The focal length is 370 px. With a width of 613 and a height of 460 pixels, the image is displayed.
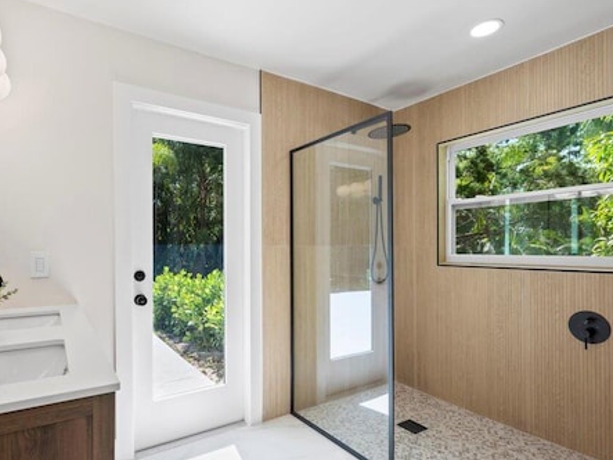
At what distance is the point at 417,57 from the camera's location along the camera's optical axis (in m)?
2.58

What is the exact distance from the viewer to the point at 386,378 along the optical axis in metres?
2.05

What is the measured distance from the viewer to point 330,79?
2823mm

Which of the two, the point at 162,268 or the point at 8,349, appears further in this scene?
the point at 162,268

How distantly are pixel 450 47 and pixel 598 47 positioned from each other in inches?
30.3

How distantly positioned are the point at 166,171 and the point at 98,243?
0.60 metres

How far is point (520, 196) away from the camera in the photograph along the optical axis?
2.71 metres

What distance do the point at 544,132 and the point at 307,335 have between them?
2040mm

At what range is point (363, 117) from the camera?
326 cm

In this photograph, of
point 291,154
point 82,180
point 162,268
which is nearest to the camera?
point 82,180

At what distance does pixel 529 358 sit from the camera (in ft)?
8.34

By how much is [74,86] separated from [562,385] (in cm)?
327

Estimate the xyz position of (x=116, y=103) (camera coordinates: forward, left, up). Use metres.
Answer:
(1.95, 1.05, 0.69)

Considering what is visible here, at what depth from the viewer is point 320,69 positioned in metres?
2.66

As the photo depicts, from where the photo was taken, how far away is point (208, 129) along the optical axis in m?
2.39

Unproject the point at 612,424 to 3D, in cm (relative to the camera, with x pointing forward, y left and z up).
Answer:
(220, -165, -107)

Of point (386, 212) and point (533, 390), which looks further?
point (533, 390)

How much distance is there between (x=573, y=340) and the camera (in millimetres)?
2360

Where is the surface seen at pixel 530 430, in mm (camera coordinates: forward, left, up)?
(2504, -1408, -1287)

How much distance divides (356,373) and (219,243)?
119 cm

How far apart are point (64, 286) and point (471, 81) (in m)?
3.02

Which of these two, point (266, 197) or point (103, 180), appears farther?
point (266, 197)

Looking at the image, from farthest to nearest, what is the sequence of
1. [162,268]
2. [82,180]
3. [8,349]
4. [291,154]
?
[291,154] > [162,268] > [82,180] > [8,349]
